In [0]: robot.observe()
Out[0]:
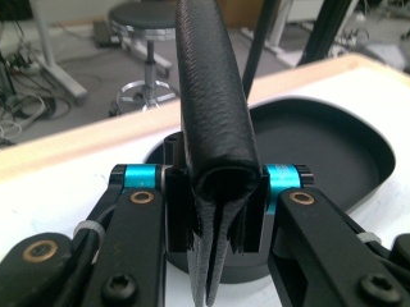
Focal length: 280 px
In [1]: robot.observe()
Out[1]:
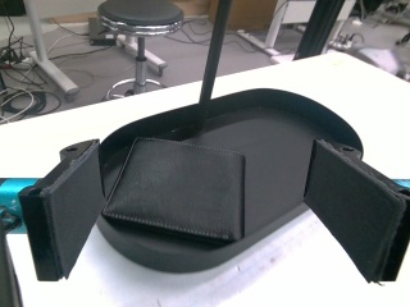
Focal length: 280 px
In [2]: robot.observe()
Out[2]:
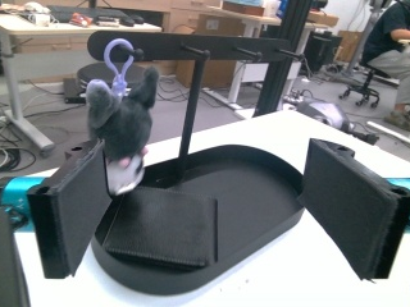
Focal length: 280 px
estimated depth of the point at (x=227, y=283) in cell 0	214 millimeters
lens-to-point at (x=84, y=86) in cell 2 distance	1010 millimeters
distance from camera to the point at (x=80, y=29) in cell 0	2055 millimeters
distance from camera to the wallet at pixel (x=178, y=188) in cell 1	246 millimeters
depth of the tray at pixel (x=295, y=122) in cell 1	370 millimeters
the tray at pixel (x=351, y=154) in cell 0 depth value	354 millimeters
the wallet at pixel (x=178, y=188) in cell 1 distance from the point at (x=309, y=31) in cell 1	1255 millimeters
